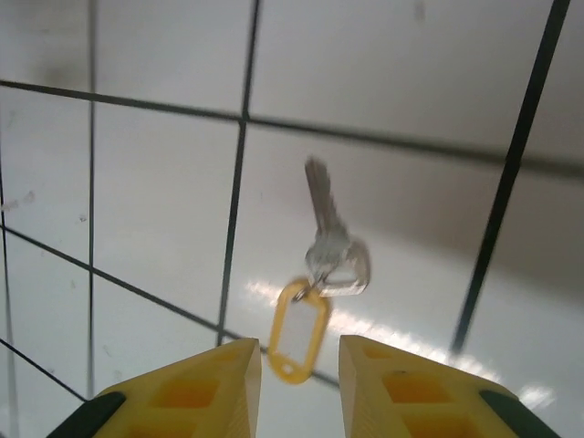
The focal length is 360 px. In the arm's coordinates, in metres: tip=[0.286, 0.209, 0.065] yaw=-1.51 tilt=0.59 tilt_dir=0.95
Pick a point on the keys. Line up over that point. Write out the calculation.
Keys: at (328, 249)
Spot straight below the gripper: (361, 298)
Offset right in the image ≈ -0.014 m
Offset up in the image ≈ 0.019 m
Image right, in the arm's axes = (cos(yaw), sin(yaw)) = (cos(-1.51), sin(-1.51)) = (0.061, -0.998)
Image up, in the arm's axes = (-sin(yaw), cos(yaw)) = (0.998, 0.061)
Move = offset right * image right + offset up * image up = -0.014 * (0.061, -0.998) + 0.019 * (0.998, 0.061) = (0.018, 0.015) m
Goal = tip + move = (0.286, 0.209) + (0.018, 0.015) = (0.304, 0.224) m
Length of the move = sqrt(0.018^2 + 0.015^2) = 0.023 m
Already lined up (within 0.02 m)? 0.023 >= 0.02, so no
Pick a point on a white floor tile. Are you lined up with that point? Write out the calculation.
White floor tile: at (156, 182)
Spot straight below the gripper: (361, 298)
Offset right in the image ≈ -0.104 m
Offset up in the image ≈ 0.047 m
Image right, in the arm's axes = (cos(yaw), sin(yaw)) = (cos(-1.51), sin(-1.51)) = (0.061, -0.998)
Image up, in the arm's axes = (-sin(yaw), cos(yaw)) = (0.998, 0.061)
Move = offset right * image right + offset up * image up = -0.104 * (0.061, -0.998) + 0.047 * (0.998, 0.061) = (0.041, 0.107) m
Goal = tip + move = (0.286, 0.209) + (0.041, 0.107) = (0.327, 0.316) m
Length of the move = sqrt(0.041^2 + 0.107^2) = 0.115 m
Lined up (within 0.02 m)? 0.115 >= 0.02, so no
